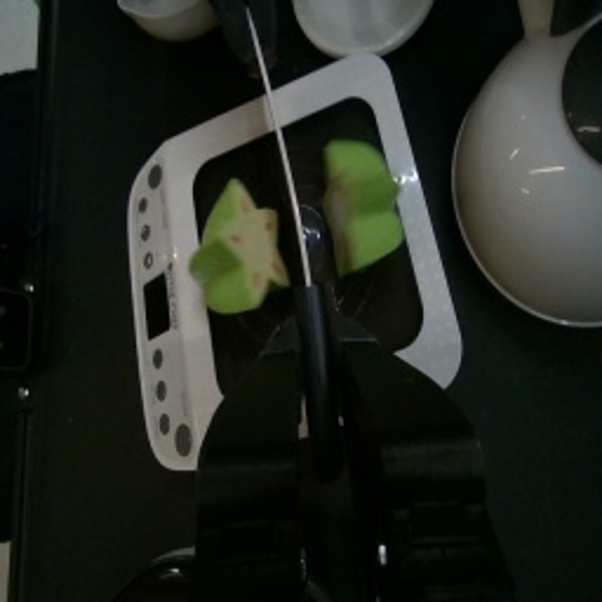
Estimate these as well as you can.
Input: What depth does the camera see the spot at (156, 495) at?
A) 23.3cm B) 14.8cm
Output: A
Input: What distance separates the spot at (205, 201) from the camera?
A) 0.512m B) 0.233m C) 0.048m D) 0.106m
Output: B
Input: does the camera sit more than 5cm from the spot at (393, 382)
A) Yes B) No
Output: A
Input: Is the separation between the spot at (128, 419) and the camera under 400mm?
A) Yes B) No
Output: A
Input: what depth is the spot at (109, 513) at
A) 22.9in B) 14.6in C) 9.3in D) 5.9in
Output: C
